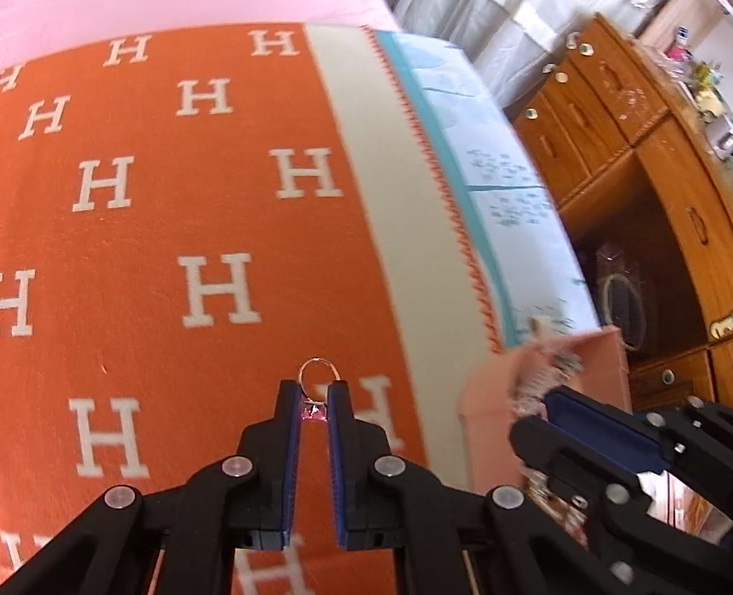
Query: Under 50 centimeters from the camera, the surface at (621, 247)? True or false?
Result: false
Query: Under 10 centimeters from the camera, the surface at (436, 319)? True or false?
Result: false
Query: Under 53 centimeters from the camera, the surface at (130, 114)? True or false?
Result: true
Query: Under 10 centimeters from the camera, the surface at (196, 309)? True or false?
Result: false
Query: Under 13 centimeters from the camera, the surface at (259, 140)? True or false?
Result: false
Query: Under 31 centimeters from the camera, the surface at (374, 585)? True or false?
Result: true
